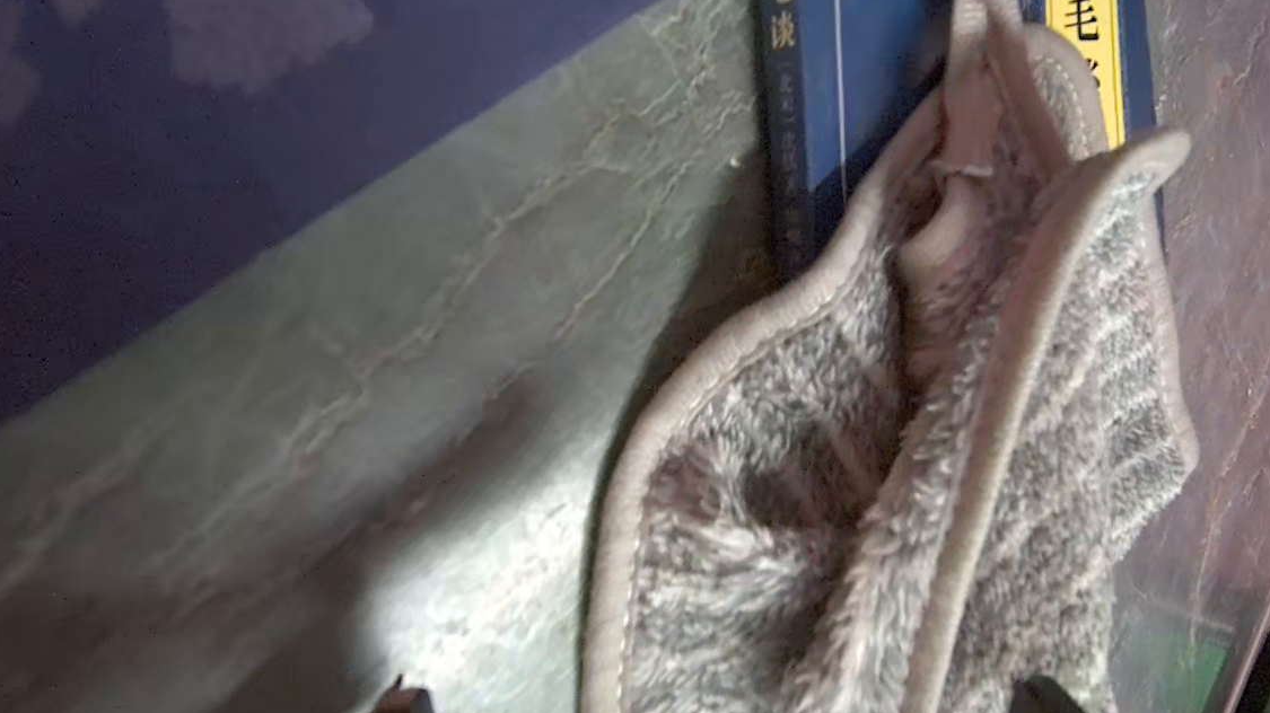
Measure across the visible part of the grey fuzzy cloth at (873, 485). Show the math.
Actual span ≈ 9.4 cm
Opposite edges: (692, 358), (1106, 649)
Span in pixels = √((1106 - 692)² + (649 - 358)²) = 506 px
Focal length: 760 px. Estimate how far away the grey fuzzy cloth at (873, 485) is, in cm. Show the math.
Distance = focal length · actual span / span in pixels = 760 · 9.4 / 506 = 14.1 cm
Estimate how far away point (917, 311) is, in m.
0.138
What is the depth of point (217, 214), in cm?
8.1
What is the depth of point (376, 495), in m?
0.102
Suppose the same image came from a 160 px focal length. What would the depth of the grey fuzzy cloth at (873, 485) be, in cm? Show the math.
Distance = focal length · actual span / span in pixels = 160 · 9.4 / 506 = 3.0 cm
